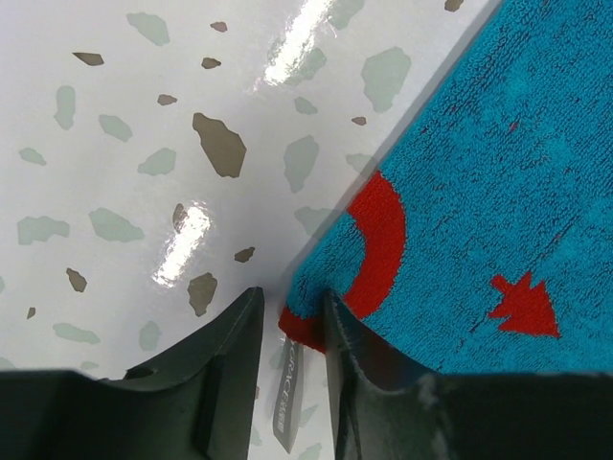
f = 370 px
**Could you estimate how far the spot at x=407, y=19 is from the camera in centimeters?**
13 cm

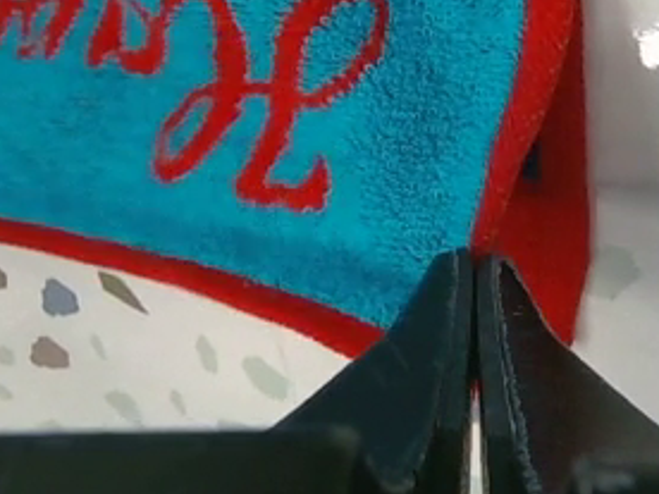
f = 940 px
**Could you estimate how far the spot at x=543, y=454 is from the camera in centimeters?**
7 cm

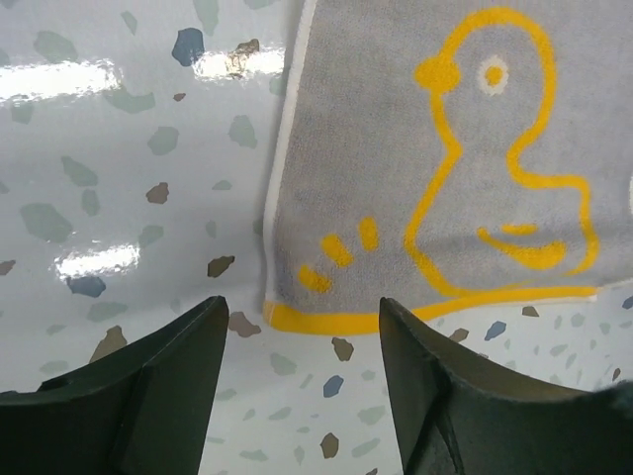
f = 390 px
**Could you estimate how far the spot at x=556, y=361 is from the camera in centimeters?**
30 cm

